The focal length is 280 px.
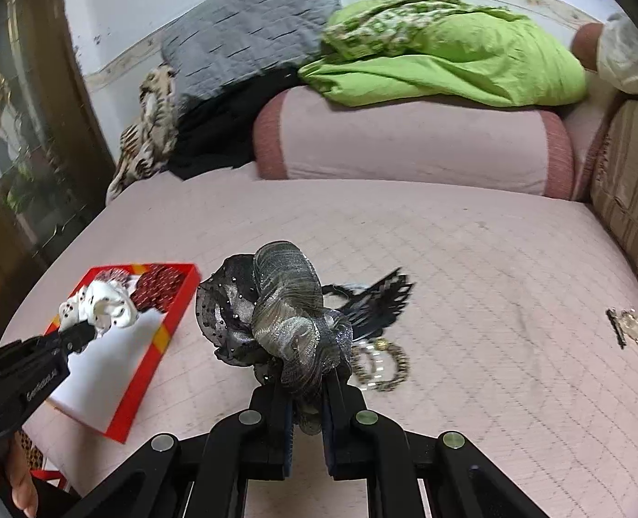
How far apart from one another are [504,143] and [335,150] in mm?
379

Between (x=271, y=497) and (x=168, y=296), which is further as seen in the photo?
(x=168, y=296)

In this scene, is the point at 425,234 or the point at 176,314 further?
the point at 425,234

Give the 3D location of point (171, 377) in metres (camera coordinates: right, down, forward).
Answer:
(-0.166, 0.130, 0.267)

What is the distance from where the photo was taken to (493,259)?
0.352 m

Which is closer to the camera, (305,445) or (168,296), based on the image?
(305,445)

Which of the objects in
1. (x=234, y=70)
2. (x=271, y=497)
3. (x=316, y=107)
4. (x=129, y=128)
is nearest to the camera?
(x=271, y=497)

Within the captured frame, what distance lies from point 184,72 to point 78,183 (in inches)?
28.48

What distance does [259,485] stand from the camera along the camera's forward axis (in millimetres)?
175

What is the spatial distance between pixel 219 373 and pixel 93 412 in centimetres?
18.1

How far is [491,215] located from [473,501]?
19.64 inches

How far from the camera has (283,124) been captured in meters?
0.610

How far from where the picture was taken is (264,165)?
2.210 feet

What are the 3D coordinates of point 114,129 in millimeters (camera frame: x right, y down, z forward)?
(-932, -641, 970)

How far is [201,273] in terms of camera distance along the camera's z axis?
1.336 ft

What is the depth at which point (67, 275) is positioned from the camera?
0.480m

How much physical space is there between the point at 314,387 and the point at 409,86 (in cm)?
60.1

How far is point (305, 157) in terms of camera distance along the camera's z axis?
62.6cm

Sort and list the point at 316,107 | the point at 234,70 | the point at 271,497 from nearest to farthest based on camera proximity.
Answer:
the point at 271,497, the point at 316,107, the point at 234,70

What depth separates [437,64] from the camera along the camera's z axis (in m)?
0.457

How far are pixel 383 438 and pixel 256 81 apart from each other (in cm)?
81.7

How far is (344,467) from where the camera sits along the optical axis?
5.6cm

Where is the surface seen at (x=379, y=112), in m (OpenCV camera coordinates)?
(0.131, -0.317, 0.542)
